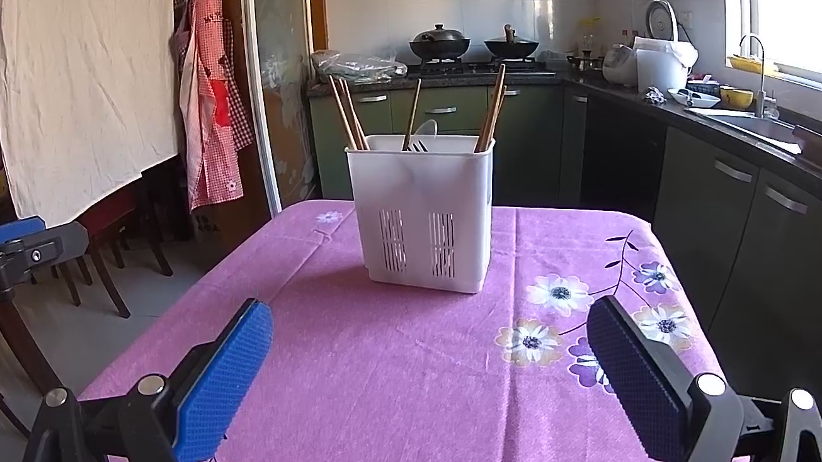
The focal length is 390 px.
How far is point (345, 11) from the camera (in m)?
2.113
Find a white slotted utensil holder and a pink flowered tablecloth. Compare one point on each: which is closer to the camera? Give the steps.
White slotted utensil holder: pixel (424, 210), depth ~ 37.6 cm
Pink flowered tablecloth: pixel (428, 411), depth ~ 26.7 cm
Depths: 26.7 < 37.6
Closer: pink flowered tablecloth
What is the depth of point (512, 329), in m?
0.347
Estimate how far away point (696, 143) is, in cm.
84.0
